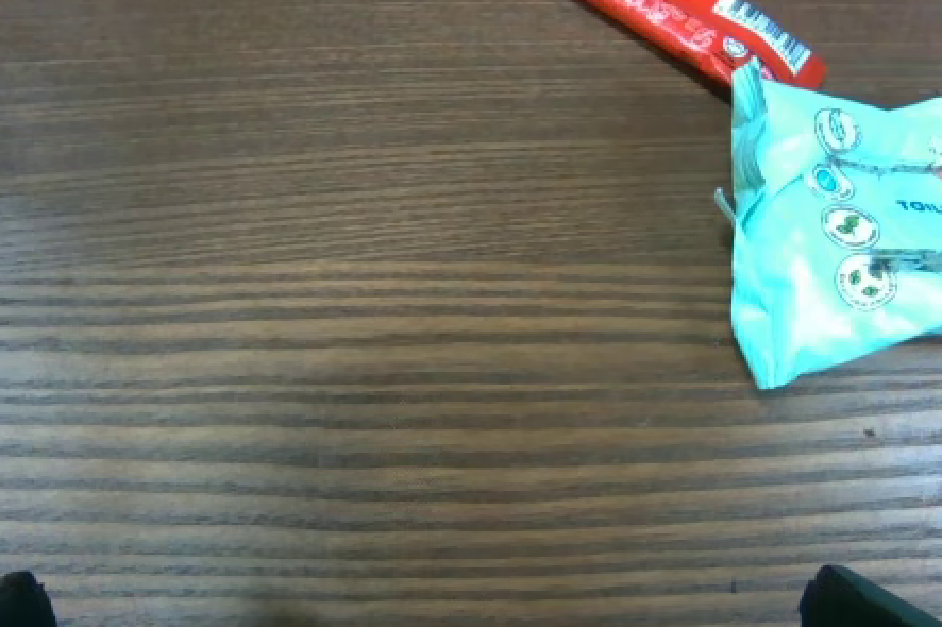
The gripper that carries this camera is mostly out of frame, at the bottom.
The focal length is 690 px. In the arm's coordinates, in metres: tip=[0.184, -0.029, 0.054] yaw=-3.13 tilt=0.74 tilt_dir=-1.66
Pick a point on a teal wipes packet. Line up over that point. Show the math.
Teal wipes packet: pixel (926, 215)
Going straight down, the gripper lands at: (412, 590)
Gap right in the image ≈ 0.127 m
Gap up in the image ≈ 0.091 m
Image right, in the arm's axes = (cos(yaw), sin(yaw)) = (cos(-3.13), sin(-3.13)) = (-1.000, -0.012)
Image up, in the arm's axes = (-sin(yaw), cos(yaw)) = (0.012, -1.000)
Move = gap right * image right + gap up * image up = 0.127 * (-1.000, -0.012) + 0.091 * (0.012, -1.000) = (-0.126, -0.093) m
Target = tip + move = (0.184, -0.029) + (-0.126, -0.093) = (0.058, -0.122) m
Length of the move = sqrt((-0.126)^2 + (-0.093)^2) = 0.157 m
Lined up before the move (within 0.02 m)? 0.157 >= 0.02, so no
